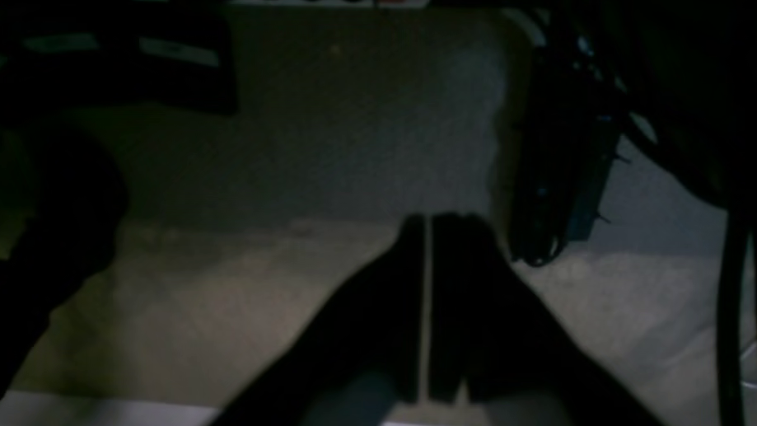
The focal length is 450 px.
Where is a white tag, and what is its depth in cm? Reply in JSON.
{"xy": [163, 49], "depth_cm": 55.5}
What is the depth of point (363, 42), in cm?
53.9
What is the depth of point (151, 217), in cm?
72.3
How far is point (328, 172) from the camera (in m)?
0.653
